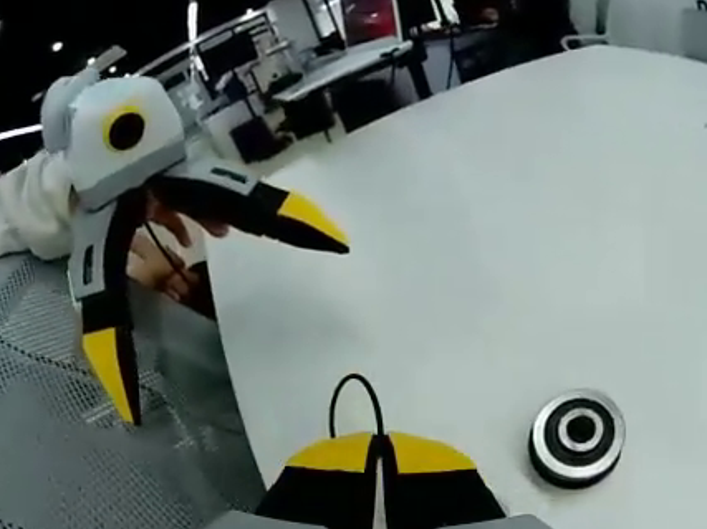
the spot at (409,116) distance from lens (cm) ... 53.4
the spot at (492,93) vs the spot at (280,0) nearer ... spot at (492,93)
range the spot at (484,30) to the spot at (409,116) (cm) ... 154.5
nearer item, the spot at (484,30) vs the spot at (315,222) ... spot at (315,222)
